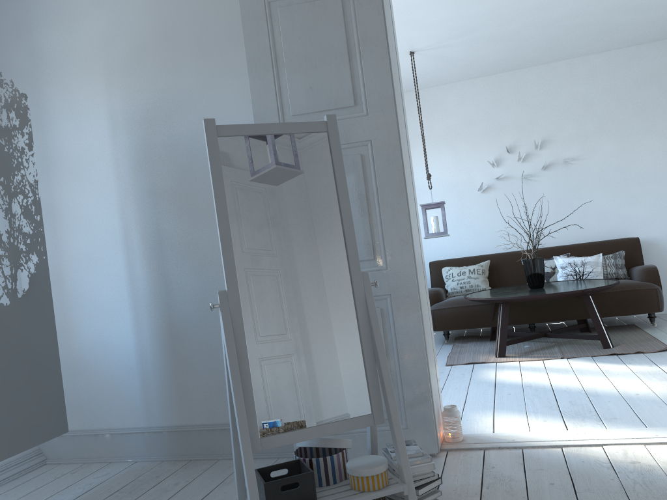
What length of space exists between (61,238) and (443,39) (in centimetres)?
366

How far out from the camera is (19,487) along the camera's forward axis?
2967mm

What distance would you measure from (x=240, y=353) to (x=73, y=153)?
1.99 m

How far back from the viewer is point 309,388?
1983 millimetres

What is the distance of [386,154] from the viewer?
2.66m

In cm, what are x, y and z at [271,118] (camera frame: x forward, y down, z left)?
(272, -67, 29)

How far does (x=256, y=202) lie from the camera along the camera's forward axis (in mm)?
2019

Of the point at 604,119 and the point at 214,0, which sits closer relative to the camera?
the point at 214,0

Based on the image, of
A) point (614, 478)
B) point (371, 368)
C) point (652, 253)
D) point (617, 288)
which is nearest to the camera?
point (371, 368)

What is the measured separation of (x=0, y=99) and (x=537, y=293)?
3913mm

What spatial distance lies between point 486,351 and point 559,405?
182 cm

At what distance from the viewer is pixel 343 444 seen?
2.07m

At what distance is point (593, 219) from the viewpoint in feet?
20.2

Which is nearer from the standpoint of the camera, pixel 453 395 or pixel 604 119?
pixel 453 395

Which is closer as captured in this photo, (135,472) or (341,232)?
(341,232)

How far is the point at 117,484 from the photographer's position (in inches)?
111

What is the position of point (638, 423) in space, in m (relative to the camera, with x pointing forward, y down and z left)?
(2.77, 0.78, -1.47)

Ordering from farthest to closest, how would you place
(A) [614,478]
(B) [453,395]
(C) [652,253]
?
(C) [652,253], (B) [453,395], (A) [614,478]

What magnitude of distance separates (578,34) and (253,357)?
502 centimetres

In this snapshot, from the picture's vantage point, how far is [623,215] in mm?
6090

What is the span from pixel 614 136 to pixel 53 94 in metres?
5.37

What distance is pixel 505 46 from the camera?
5553 millimetres

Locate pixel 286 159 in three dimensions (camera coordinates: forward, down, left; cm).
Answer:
(207, -36, 17)
